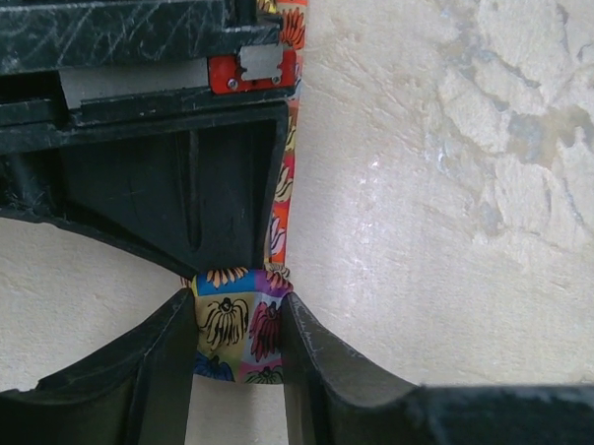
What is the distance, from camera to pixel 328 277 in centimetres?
18.0

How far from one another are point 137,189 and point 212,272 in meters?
0.039

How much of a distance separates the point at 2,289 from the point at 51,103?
4.29 inches

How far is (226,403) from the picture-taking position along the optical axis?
0.541 feet

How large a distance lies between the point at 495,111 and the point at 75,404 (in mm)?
212

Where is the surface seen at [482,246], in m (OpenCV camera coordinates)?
(0.083, 0.011, 0.198)

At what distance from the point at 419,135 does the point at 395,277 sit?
0.065 metres

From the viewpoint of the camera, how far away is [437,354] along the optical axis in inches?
7.34

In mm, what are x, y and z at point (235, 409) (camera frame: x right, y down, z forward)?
(-24, 74, 166)

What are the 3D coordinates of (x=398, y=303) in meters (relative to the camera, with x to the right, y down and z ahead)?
(0.043, 0.035, 0.186)

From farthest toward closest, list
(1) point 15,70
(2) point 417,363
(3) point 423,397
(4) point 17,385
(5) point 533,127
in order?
(5) point 533,127 → (2) point 417,363 → (4) point 17,385 → (1) point 15,70 → (3) point 423,397

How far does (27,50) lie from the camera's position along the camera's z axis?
0.220 feet

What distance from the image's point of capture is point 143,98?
8.2 centimetres

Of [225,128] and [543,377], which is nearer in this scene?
[225,128]

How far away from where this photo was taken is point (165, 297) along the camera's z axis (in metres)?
0.165

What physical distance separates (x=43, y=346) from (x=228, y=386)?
72 mm

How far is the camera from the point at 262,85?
0.090m

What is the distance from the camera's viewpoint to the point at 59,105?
0.263ft

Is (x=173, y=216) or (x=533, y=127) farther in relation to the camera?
(x=533, y=127)

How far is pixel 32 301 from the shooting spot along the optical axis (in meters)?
0.153

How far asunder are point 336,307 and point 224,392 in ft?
0.187

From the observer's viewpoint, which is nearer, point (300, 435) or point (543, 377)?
point (300, 435)

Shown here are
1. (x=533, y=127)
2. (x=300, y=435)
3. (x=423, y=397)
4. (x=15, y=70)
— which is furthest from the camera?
(x=533, y=127)
